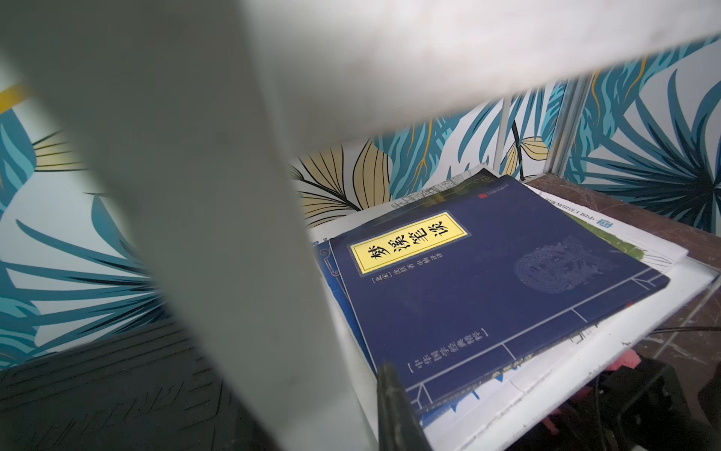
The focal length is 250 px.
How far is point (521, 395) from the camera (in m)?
0.14
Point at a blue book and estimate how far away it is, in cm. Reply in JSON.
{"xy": [474, 279], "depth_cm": 17.7}
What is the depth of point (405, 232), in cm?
22.3
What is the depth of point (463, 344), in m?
0.14
